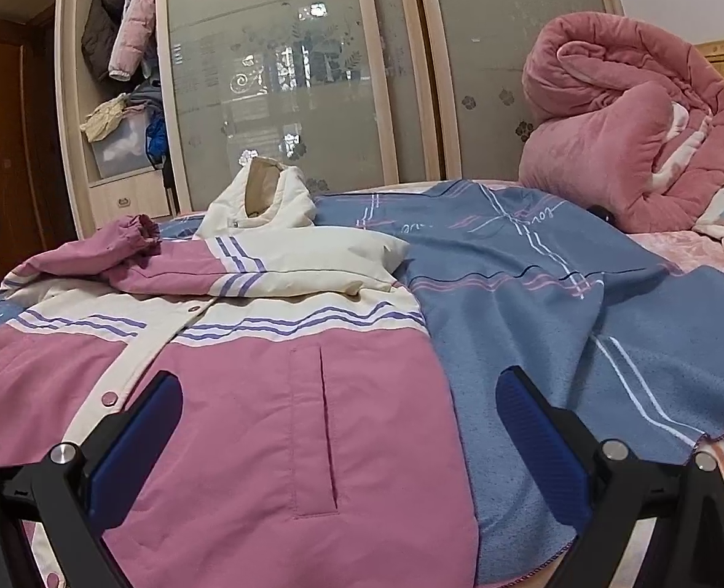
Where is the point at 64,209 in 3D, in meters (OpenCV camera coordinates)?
(-2.118, -0.567, 2.043)

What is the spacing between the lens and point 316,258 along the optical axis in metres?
0.431

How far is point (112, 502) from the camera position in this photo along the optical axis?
0.205 ft

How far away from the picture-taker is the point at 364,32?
109.1 cm

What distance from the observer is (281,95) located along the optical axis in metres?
1.191

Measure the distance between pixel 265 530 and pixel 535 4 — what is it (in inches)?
63.59

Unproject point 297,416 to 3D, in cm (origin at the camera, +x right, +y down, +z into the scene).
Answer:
(-4.0, 7.9, 23.2)

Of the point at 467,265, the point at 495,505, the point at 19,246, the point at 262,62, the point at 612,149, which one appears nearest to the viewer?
the point at 495,505

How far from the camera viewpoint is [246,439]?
8.65 inches

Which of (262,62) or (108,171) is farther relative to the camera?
(108,171)

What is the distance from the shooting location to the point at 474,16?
104.4cm

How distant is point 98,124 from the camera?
124.2 centimetres

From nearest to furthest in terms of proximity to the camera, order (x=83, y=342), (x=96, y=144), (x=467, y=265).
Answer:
(x=83, y=342) → (x=467, y=265) → (x=96, y=144)

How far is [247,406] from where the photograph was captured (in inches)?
9.62

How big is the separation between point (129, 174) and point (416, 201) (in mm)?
1231

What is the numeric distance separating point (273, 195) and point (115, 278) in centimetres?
41.1

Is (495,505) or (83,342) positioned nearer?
(495,505)

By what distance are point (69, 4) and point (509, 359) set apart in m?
2.165

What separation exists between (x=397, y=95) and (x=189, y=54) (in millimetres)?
807

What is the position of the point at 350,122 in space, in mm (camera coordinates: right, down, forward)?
(-37, -594, 1226)

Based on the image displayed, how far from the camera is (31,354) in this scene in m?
0.299

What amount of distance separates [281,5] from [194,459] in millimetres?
1421

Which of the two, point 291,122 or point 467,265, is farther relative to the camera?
point 291,122
